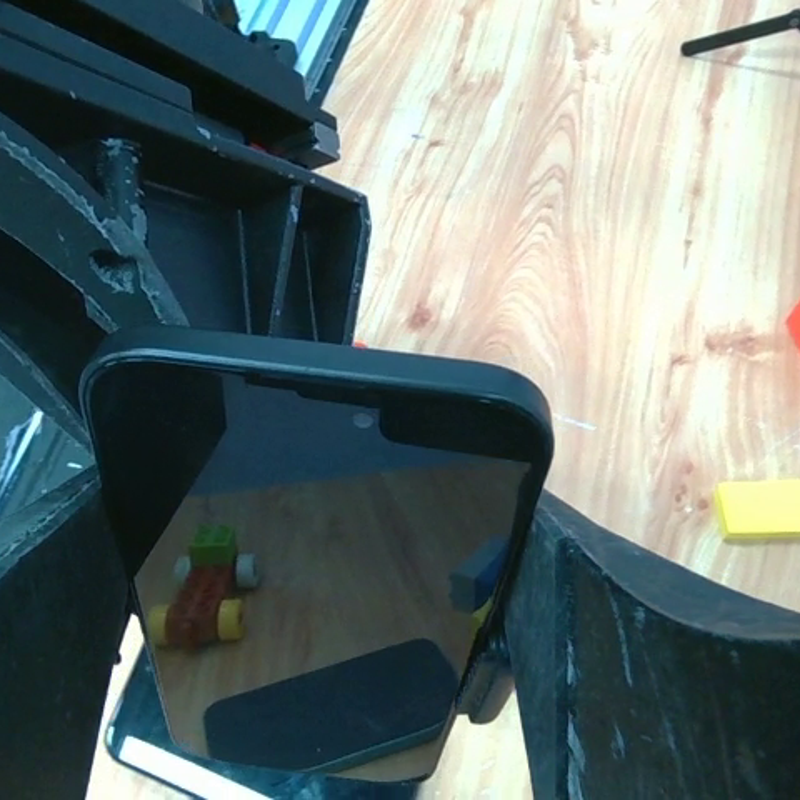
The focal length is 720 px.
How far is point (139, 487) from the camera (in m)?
0.12
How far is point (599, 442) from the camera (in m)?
0.37
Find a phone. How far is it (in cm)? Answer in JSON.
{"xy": [322, 467], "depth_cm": 11.2}
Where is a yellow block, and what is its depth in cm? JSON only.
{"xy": [769, 509], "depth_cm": 32.6}
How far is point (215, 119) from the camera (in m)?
0.14
